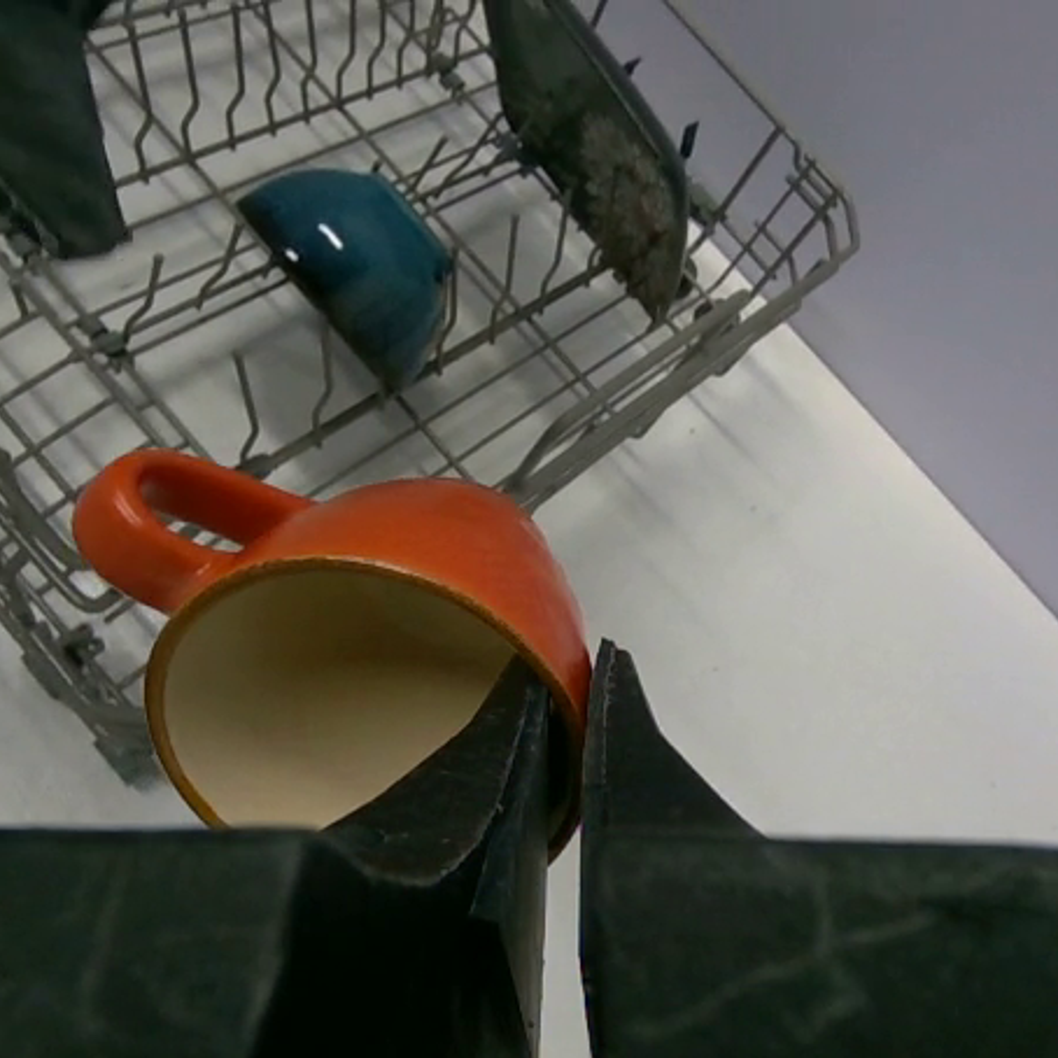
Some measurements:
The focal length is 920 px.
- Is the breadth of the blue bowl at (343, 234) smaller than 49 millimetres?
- no
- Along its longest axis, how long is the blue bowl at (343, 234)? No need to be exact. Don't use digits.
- one hundred five millimetres
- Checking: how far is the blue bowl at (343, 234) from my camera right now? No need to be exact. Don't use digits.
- four hundred forty-one millimetres
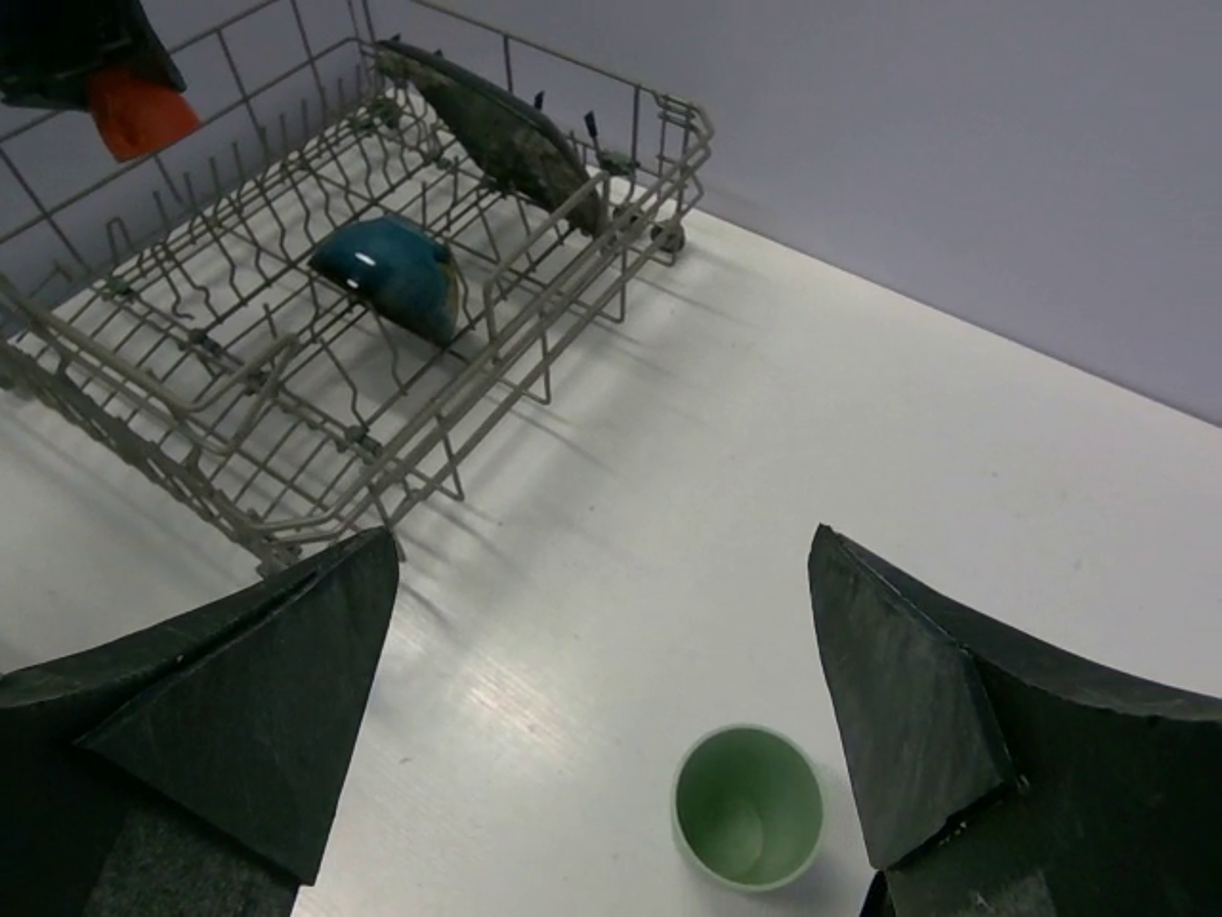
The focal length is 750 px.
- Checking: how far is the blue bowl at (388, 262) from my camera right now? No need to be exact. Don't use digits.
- five hundred sixty-six millimetres
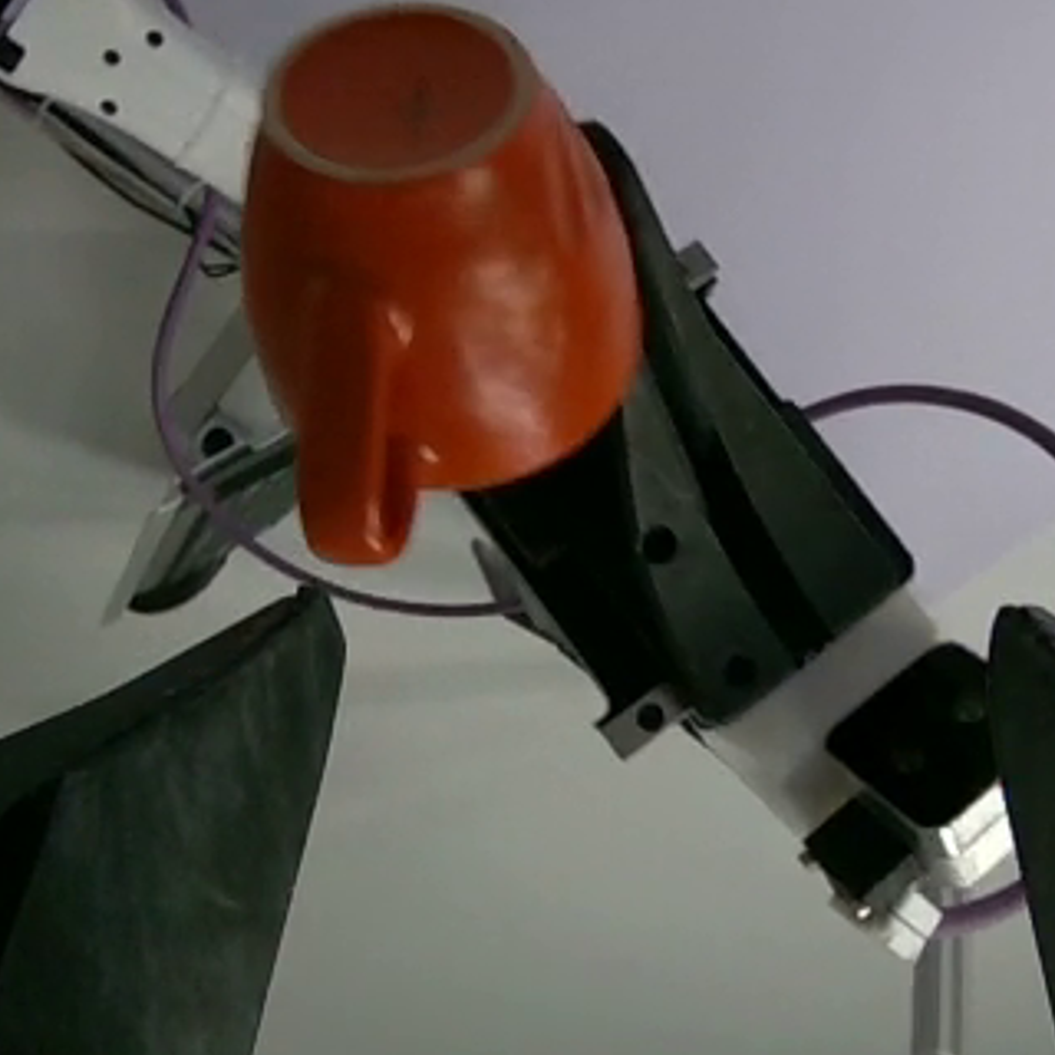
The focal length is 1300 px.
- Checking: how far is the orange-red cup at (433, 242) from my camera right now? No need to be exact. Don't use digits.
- one hundred seventy-six millimetres
